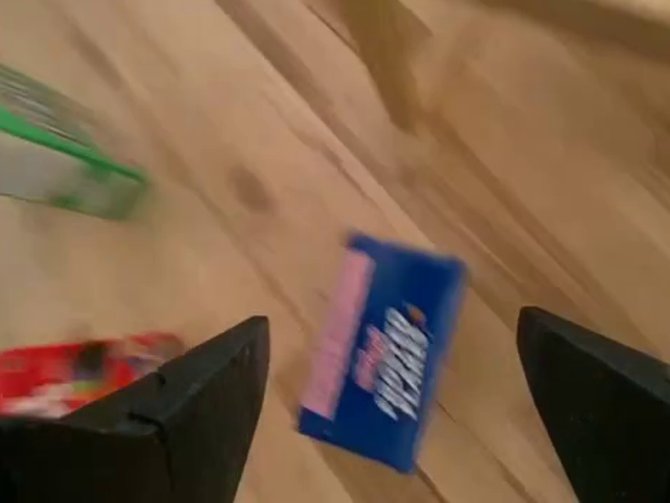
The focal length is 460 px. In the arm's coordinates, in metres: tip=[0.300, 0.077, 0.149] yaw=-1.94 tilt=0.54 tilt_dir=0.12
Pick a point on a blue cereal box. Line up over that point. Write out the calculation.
Blue cereal box: pixel (383, 351)
Spot straight below the gripper: (429, 315)
Error right in the picture ≈ -0.017 m
Error up in the picture ≈ -0.013 m
Picture right, in the arm's axes = (cos(yaw), sin(yaw)) = (cos(-1.94), sin(-1.94)) = (-0.361, -0.933)
Picture up, in the arm's axes = (-sin(yaw), cos(yaw)) = (0.933, -0.361)
Move = error right * picture right + error up * picture up = -0.017 * (-0.361, -0.933) + (-0.013) * (0.933, -0.361) = (-0.006, 0.021) m
Goal = tip + move = (0.300, 0.077) + (-0.006, 0.021) = (0.294, 0.098) m
Length of the move = sqrt((-0.006)^2 + 0.021^2) = 0.022 m
Lined up before the move (within 0.02 m)? 0.022 >= 0.02, so no
